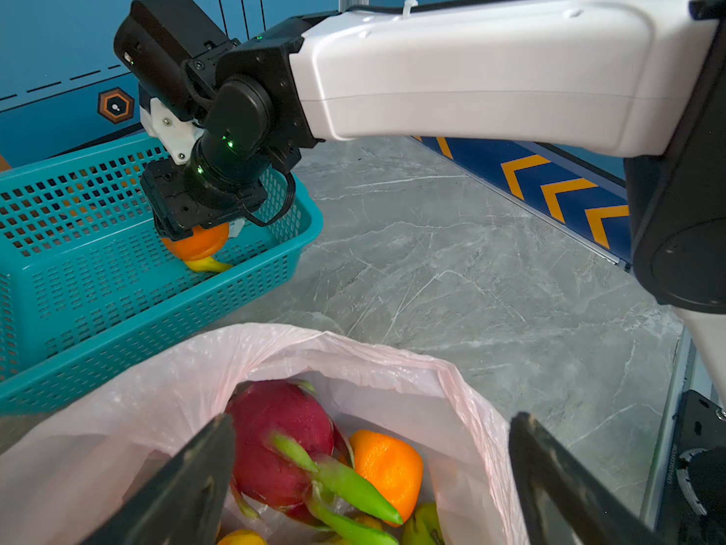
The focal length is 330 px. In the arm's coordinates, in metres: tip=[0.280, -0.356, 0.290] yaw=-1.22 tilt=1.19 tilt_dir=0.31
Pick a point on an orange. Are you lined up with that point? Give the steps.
Orange: at (389, 463)
Where the gripper would land if it went straight down: (343, 508)
Error right in the picture ≈ 0.038 m
Error up in the picture ≈ 0.029 m
Picture right, in the arm's axes = (cos(yaw), sin(yaw)) = (cos(-1.22), sin(-1.22)) = (0.344, -0.939)
Picture up, in the arm's axes = (-sin(yaw), cos(yaw)) = (0.939, 0.344)
Move = error right · picture right + error up · picture up = 0.038 · (0.344, -0.939) + 0.029 · (0.939, 0.344) = (0.040, -0.026) m
Goal = tip + move = (0.280, -0.356) + (0.040, -0.026) = (0.320, -0.382) m
Distance to move = √(0.040² + (-0.026)²) = 0.048 m
Lined up (within 0.02 m)? 0.048 ≥ 0.02, so no
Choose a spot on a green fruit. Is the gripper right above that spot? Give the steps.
Green fruit: at (425, 527)
Where the gripper would land if it went straight down: (343, 508)
Error right in the picture ≈ 0.066 m
Error up in the picture ≈ -0.008 m
Picture right, in the arm's axes = (cos(yaw), sin(yaw)) = (cos(-1.22), sin(-1.22)) = (0.344, -0.939)
Picture up, in the arm's axes = (-sin(yaw), cos(yaw)) = (0.939, 0.344)
Move = error right · picture right + error up · picture up = 0.066 · (0.344, -0.939) + (-0.008) · (0.939, 0.344) = (0.015, -0.065) m
Goal = tip + move = (0.280, -0.356) + (0.015, -0.065) = (0.295, -0.421) m
Distance to move = √(0.015² + (-0.065)²) = 0.067 m
Lined up (within 0.02 m)? 0.067 ≥ 0.02, so no
